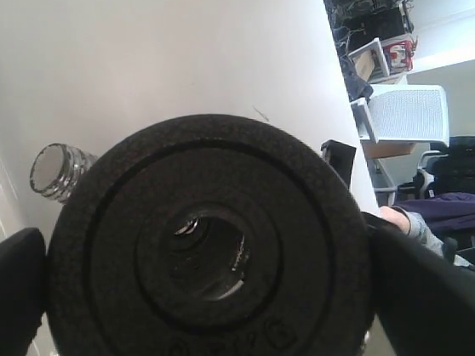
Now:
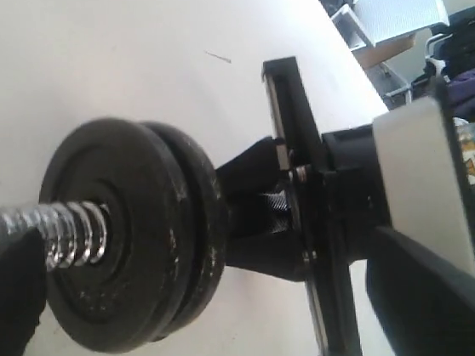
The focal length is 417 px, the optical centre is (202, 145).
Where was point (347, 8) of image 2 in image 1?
[363, 102]
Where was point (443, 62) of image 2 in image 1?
[432, 177]
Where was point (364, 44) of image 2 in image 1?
[368, 137]
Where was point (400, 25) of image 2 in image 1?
[405, 131]
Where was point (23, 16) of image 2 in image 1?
[139, 39]
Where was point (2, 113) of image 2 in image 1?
[108, 107]
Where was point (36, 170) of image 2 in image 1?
hidden
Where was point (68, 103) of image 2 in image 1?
[150, 114]
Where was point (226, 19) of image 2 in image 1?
[274, 84]
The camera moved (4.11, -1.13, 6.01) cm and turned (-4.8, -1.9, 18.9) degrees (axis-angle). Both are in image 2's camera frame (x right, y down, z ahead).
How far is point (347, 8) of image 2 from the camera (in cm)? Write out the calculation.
Same point in image 1: (363, 102)
Lens distortion: small
With the camera's turn undone = (363, 102) rotated by (4.8, 1.9, -18.9) degrees = (353, 12)
Shift in x = 353 - 347 = 6 px, too small to triangulate
Depth by eye: about 149.9 cm
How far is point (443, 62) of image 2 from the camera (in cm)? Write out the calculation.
Same point in image 1: (432, 177)
Lens distortion: small
With the camera's turn undone = (432, 177) rotated by (4.8, 1.9, -18.9) degrees = (443, 63)
Shift in y = 63 - 62 = 1 px, too small to triangulate
Depth by eye: about 234.4 cm
